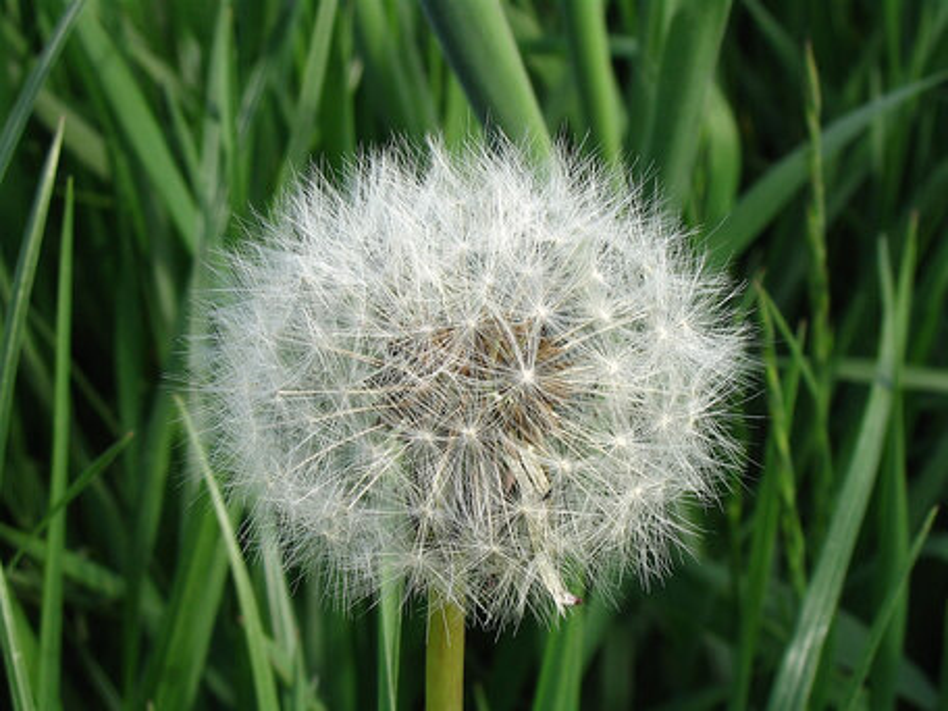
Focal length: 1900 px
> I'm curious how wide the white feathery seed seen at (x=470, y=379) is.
5 cm
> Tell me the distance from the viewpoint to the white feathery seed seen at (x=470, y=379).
16 cm
